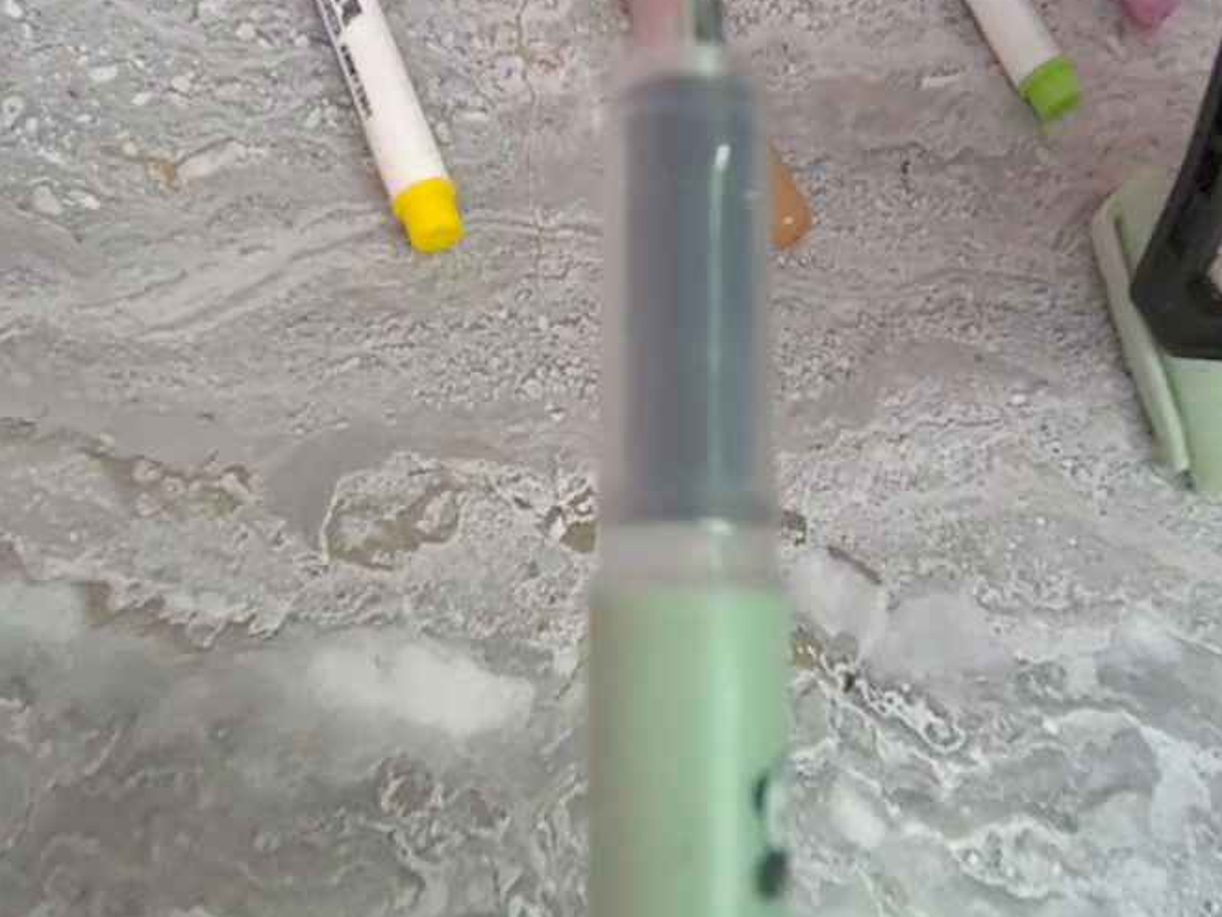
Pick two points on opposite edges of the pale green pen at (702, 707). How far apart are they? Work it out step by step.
Real size: about 1.1 cm
Edges: (589, 707), (787, 707)
Apparent size = 787 - 589 = 198 px
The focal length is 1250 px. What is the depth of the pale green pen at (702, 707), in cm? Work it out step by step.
Depth = focal length * real size / apparent size = 1250 * 1.1 / 198 = 6.9 cm
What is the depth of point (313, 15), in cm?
22.4
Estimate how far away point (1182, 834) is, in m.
0.206
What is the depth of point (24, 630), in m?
0.182
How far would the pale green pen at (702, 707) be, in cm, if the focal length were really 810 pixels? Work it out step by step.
Depth = focal length * real size / apparent size = 810 * 1.1 / 198 = 4.5 cm
